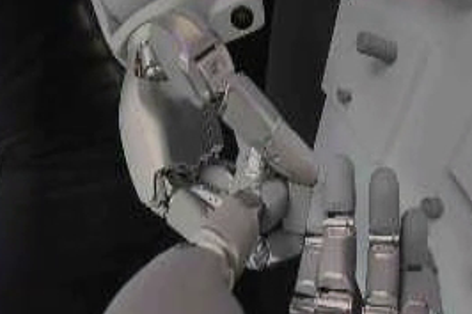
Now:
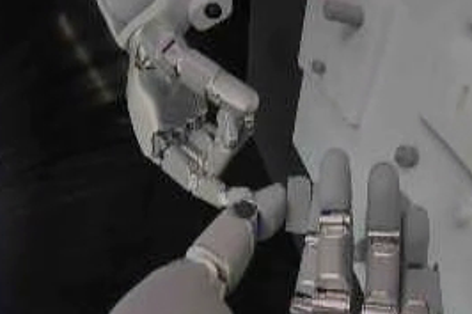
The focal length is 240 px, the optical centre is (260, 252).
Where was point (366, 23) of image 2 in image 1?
[398, 61]
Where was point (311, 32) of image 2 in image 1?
[338, 57]
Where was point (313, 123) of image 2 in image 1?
[333, 150]
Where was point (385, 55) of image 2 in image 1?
[417, 98]
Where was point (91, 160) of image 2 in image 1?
[103, 153]
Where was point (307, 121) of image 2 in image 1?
[327, 147]
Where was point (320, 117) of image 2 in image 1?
[341, 146]
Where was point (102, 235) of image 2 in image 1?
[109, 230]
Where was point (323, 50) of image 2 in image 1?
[350, 79]
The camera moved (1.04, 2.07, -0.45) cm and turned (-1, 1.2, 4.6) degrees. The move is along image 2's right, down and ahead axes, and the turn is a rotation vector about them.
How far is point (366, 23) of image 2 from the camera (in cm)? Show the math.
In image 1: (398, 61)
Lens distortion: too large to triangulate
Depth ≈ 16.3 cm
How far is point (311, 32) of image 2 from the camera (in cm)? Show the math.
In image 1: (338, 57)
Lens distortion: too large to triangulate
Depth ≈ 24.7 cm
